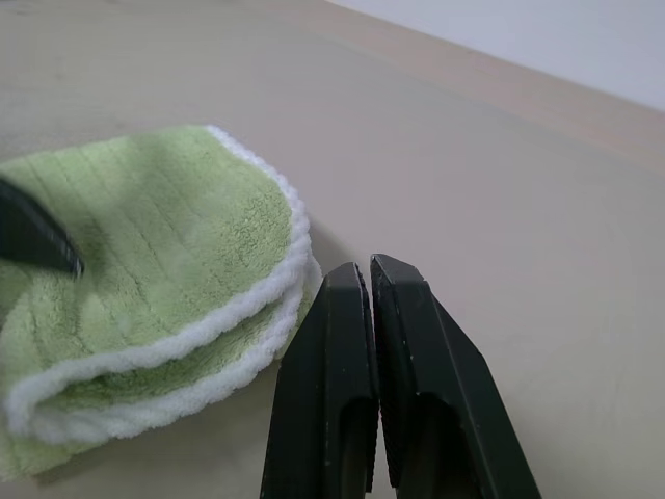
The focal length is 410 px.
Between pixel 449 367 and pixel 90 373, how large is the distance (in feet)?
0.322

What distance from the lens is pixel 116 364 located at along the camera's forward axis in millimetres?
114

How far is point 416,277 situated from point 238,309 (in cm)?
7.0

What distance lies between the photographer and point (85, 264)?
144 mm

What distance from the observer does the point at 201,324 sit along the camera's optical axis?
0.124 m

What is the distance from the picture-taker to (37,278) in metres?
0.133

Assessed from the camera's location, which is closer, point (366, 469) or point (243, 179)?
point (366, 469)

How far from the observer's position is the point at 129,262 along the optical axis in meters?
0.149

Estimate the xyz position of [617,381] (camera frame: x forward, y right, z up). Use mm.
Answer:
(178, 128, -58)

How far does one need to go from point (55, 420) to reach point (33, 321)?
1.27 inches

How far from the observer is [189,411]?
118 mm

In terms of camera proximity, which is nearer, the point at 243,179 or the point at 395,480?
the point at 395,480

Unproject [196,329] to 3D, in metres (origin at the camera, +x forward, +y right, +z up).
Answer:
(0.123, -0.039, -0.024)

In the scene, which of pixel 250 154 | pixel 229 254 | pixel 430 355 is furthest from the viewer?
pixel 250 154

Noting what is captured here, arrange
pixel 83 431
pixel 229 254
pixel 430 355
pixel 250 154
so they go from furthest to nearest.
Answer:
pixel 250 154
pixel 229 254
pixel 83 431
pixel 430 355

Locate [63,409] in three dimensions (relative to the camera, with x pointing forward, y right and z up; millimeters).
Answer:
(109, -71, -43)

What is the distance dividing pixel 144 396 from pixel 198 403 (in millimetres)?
15

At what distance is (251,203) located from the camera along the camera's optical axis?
0.175 metres

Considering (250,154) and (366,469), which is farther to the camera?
(250,154)

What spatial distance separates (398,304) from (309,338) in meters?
0.016

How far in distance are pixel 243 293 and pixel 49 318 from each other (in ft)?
0.195

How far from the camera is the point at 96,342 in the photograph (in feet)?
0.392

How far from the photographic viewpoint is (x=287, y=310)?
0.140 m
